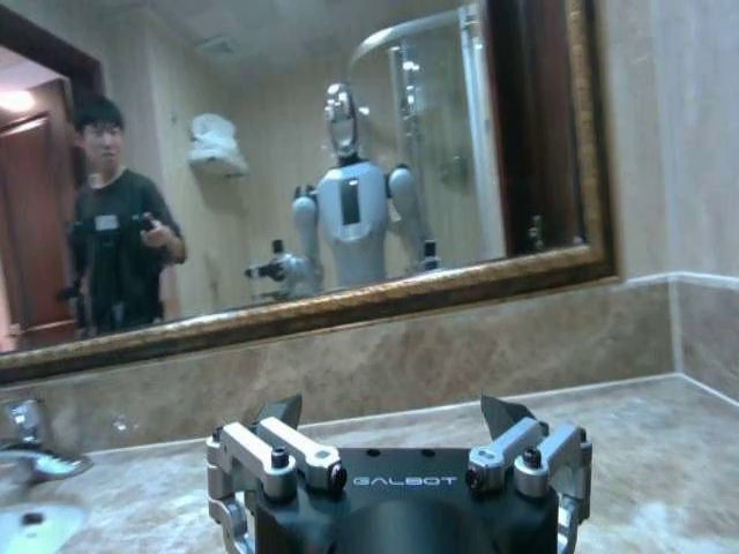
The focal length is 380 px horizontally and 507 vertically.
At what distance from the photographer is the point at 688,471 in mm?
388

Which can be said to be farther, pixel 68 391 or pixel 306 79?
pixel 306 79

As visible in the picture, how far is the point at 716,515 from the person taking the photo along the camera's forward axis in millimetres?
333

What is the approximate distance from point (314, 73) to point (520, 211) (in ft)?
6.395

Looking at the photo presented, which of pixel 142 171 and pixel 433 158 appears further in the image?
pixel 433 158

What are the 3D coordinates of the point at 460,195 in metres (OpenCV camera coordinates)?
(0.681, -0.516, 2.953)

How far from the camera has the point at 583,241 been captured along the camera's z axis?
60.0 centimetres

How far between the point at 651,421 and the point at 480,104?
1848mm

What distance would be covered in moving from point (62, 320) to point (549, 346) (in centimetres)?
262.3

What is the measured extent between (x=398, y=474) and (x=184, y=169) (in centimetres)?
272.0

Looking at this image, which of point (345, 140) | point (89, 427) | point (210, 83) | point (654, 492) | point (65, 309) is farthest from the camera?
point (210, 83)

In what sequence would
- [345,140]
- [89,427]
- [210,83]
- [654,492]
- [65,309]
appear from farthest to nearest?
[210,83]
[65,309]
[345,140]
[89,427]
[654,492]

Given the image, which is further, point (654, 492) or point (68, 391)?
point (68, 391)

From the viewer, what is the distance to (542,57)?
1370 millimetres

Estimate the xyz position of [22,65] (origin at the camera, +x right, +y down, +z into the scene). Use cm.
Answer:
(-204.5, -95.3, 219.5)

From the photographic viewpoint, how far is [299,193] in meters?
1.516

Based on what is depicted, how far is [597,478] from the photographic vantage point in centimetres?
40.9

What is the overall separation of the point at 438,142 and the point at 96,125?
7.195 ft

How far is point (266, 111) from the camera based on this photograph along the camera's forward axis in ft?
9.833

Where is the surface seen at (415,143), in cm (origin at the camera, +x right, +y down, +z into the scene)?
(33.3, -83.1, 298.9)

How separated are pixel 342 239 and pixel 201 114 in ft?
6.061

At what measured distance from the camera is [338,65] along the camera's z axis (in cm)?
289.1

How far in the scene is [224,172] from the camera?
280.3 centimetres
